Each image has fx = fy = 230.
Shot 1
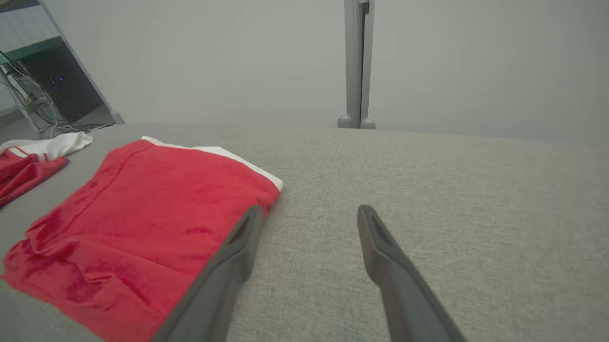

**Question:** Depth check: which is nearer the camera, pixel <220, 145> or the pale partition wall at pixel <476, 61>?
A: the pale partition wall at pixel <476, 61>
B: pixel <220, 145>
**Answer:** B: pixel <220, 145>

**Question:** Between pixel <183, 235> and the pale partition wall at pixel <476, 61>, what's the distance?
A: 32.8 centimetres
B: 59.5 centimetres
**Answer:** B: 59.5 centimetres

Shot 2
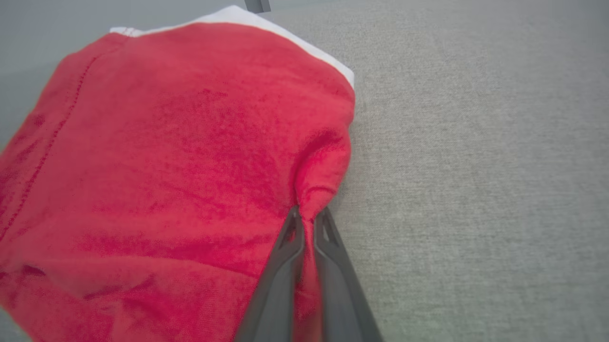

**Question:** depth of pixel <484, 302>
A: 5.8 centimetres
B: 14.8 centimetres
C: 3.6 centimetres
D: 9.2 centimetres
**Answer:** D: 9.2 centimetres

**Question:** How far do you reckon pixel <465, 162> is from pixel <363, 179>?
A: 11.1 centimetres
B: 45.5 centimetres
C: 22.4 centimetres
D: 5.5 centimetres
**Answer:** D: 5.5 centimetres

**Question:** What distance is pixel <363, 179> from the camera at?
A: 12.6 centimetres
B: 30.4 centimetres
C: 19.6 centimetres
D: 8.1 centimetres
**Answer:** A: 12.6 centimetres

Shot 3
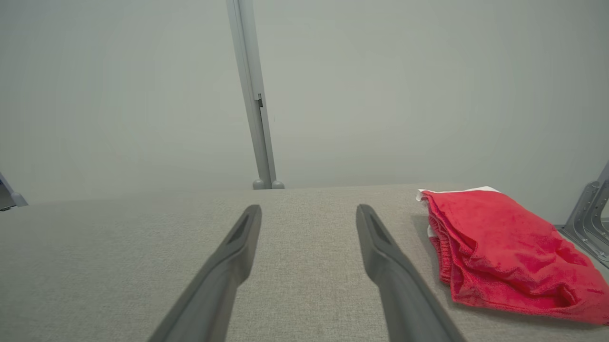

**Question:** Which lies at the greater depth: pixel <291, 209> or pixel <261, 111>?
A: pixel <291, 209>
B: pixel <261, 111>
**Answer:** B: pixel <261, 111>

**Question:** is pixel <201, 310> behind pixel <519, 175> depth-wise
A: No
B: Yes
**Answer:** A: No

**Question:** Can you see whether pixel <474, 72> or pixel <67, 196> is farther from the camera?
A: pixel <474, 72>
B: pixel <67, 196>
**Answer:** B: pixel <67, 196>

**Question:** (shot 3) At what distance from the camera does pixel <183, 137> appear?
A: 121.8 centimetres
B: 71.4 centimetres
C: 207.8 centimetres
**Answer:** B: 71.4 centimetres

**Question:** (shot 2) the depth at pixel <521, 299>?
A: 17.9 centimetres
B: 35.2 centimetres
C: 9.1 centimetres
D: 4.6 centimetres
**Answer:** C: 9.1 centimetres

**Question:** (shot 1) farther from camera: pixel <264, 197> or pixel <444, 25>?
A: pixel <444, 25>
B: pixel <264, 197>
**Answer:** A: pixel <444, 25>

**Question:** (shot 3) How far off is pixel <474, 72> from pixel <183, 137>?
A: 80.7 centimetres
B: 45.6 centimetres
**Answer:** A: 80.7 centimetres

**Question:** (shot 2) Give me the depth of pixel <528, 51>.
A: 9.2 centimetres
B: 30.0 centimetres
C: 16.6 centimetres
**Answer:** C: 16.6 centimetres

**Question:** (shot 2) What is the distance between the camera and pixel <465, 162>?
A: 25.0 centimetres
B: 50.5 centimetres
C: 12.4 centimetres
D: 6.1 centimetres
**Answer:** C: 12.4 centimetres

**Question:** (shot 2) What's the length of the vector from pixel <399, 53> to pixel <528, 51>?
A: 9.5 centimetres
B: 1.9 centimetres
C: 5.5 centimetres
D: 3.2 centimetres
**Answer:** A: 9.5 centimetres

